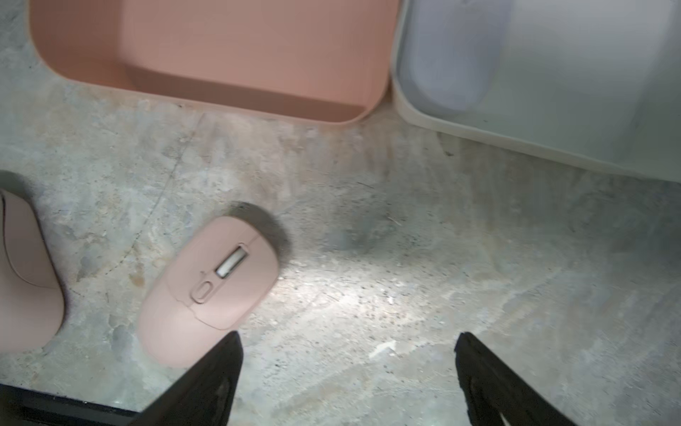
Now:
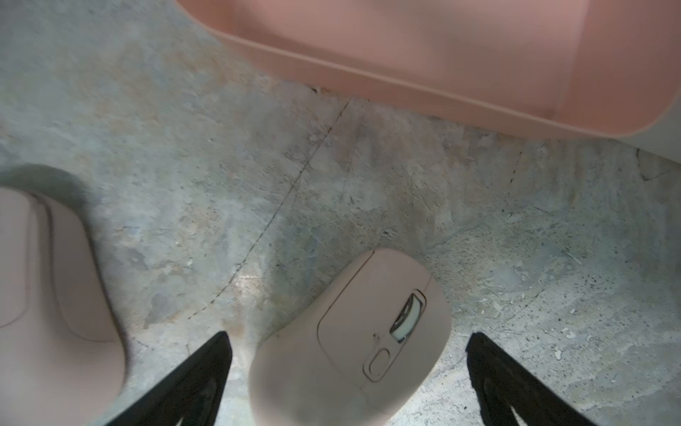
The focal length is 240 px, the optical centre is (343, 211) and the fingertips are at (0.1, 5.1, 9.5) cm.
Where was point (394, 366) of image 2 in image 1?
[217, 294]
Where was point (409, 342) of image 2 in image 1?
[232, 278]
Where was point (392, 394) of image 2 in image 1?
[219, 314]
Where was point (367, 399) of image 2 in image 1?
[195, 315]
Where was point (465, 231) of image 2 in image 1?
[303, 203]
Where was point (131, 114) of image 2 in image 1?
[59, 133]
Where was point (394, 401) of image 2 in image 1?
[221, 319]
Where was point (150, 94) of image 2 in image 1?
[70, 118]
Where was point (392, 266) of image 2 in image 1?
[225, 228]
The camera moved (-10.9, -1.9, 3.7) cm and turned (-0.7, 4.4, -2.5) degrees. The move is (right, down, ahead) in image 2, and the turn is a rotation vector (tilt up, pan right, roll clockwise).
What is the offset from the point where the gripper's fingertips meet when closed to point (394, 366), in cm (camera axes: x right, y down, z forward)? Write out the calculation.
In image 1: (217, 294)
Lens distortion: small
Corrected for the turn = (217, 294) rotated by (0.7, -4.4, 2.5) degrees = (189, 288)
Parallax in x = 189 - 394 = -205 px
Pixels from centre = 189 - 343 = -154 px
Depth = (focal length × move right - pixels from centre × move ahead) / parallax = (240 × (-10.9) - (-154) × 3.7) / (-205) = (-2616 - (-569.8)) / (-205) = -2046.2 / (-205) = 10.0 cm
Right of the camera ≈ 2.1 cm
Down from the camera ≈ 6.0 cm
Offset = (right, down, depth) - fingertips = (2.1, 6.0, 10.0) - (0.1, 5.1, 9.5) = (2.0, 0.9, 0.5) cm
Between the fingers? maybe
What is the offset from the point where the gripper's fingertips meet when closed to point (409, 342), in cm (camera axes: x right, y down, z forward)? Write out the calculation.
In image 1: (232, 278)
Lens distortion: small
Corrected for the turn = (232, 278) rotated by (0.7, -4.4, 2.5) degrees = (206, 272)
Parallax in x = 206 - 409 = -203 px
Pixels from centre = 206 - 343 = -137 px
Depth = (focal length × move right - pixels from centre × move ahead) / parallax = (240 × (-10.9) - (-137) × 3.7) / (-203) = (-2616 - (-506.9)) / (-203) = -2109.1 / (-203) = 10.4 cm
Right of the camera ≈ 2.9 cm
Down from the camera ≈ 5.3 cm
Offset = (right, down, depth) - fingertips = (2.9, 5.3, 10.4) - (0.1, 5.1, 9.5) = (2.8, 0.2, 0.9) cm
Between the fingers? maybe
